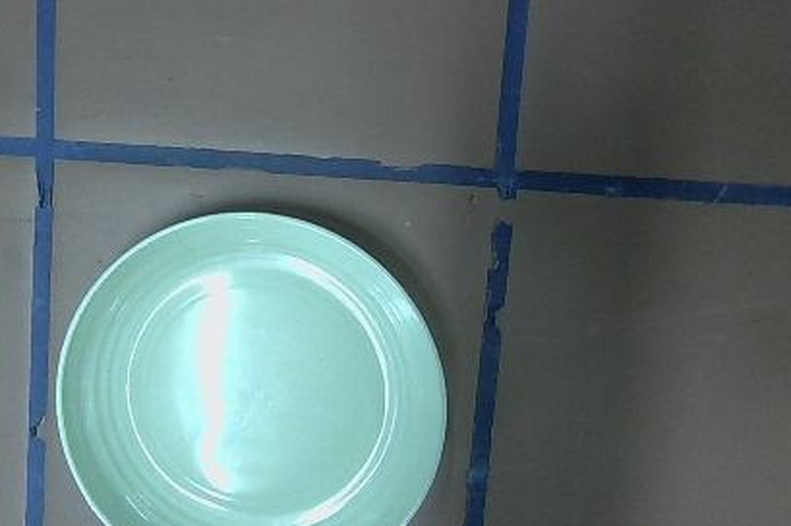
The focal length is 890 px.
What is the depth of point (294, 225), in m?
0.459
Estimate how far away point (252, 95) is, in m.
0.466
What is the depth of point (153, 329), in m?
0.482
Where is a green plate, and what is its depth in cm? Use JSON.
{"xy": [252, 403], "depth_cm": 48.4}
